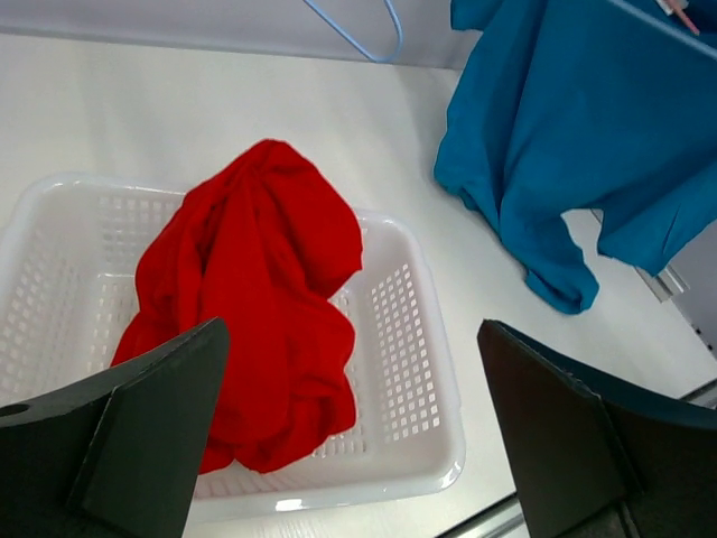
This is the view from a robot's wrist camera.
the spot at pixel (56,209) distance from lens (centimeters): 35.0
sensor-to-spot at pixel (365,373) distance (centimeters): 46.3
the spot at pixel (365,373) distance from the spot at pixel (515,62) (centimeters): 48.7
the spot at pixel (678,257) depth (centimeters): 75.0
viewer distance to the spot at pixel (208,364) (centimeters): 12.9
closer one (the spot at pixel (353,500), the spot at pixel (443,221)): spot at pixel (353,500)
